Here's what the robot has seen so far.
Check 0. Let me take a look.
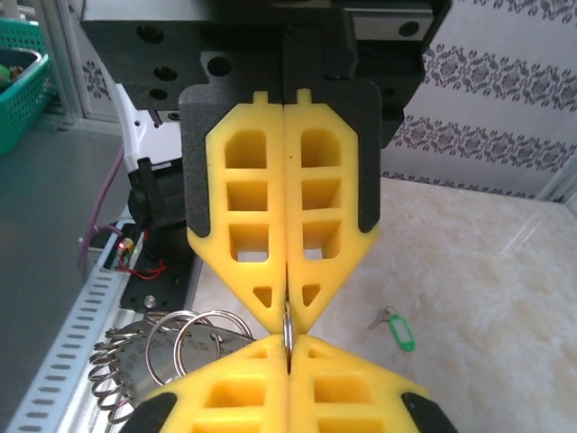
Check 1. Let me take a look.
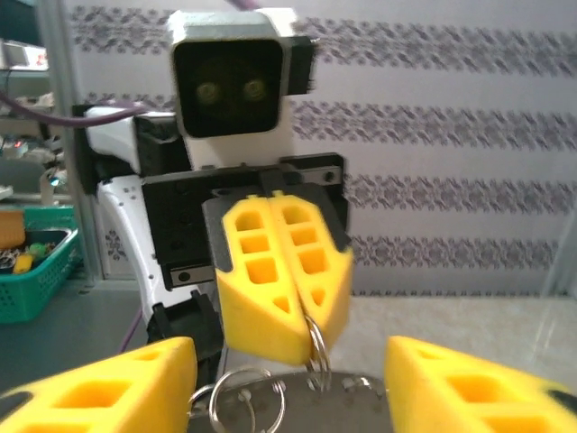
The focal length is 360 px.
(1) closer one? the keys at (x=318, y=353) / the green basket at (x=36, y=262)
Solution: keys
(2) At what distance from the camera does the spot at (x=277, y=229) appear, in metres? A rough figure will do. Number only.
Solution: 0.13
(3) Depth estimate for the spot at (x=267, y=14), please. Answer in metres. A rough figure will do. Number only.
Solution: 0.13
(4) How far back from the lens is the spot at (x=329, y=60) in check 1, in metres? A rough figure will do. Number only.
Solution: 0.62
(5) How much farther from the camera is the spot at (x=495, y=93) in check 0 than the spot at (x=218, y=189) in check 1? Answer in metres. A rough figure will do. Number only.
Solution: 0.49
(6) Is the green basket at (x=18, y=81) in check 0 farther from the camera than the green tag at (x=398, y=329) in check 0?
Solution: yes
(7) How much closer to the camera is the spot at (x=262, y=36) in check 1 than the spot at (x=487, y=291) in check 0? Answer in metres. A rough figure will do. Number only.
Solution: 0.40
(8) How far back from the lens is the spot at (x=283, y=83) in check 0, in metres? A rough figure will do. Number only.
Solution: 0.09
